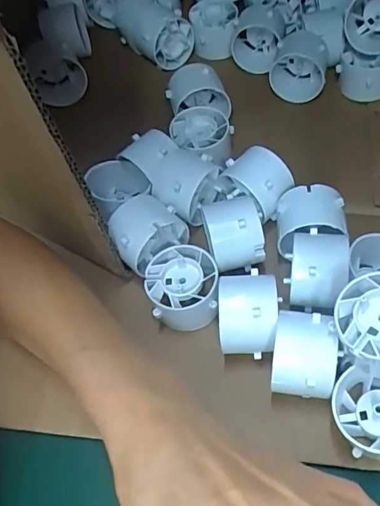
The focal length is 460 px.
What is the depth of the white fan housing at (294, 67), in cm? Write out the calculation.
Opposite edges: (299, 29), (299, 104)
Actual size ≈ 6.7 cm
Size in the image = 104 - 29 = 75 px
Distance = focal length × actual size / size in the image = 460 × 6.7 / 75 = 41.1 cm
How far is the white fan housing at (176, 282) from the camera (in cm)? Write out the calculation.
Opposite edges: (182, 244), (182, 331)
Actual size ≈ 5.9 cm
Size in the image = 331 - 244 = 87 px
Distance = focal length × actual size / size in the image = 460 × 5.9 / 87 = 31.2 cm
